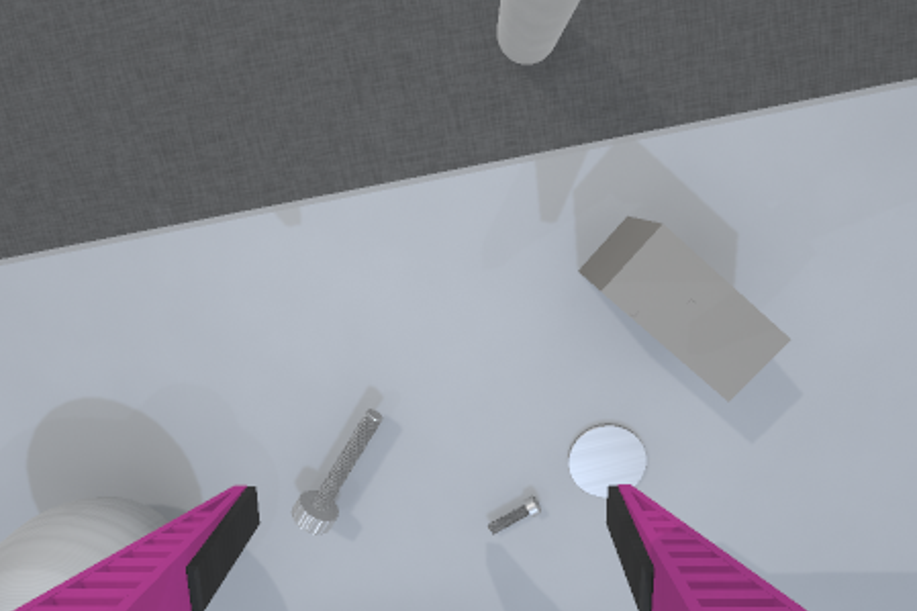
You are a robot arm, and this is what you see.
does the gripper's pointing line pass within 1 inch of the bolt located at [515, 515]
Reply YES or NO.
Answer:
NO
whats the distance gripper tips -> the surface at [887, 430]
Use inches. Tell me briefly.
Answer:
Looks like 6 inches.
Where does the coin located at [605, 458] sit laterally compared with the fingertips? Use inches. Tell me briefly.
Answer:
About 2 inches to the right, I think.
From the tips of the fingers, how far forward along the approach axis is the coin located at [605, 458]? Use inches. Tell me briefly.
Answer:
3 inches forward.
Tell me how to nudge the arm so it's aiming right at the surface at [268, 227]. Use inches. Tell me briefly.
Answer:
Roughly 2 inches to the left and 2 inches up.
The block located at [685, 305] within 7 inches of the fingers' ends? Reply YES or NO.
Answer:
YES
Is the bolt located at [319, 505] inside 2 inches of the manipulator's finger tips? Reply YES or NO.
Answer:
NO
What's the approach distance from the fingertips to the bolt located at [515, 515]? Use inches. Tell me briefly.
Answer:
About 3 inches.
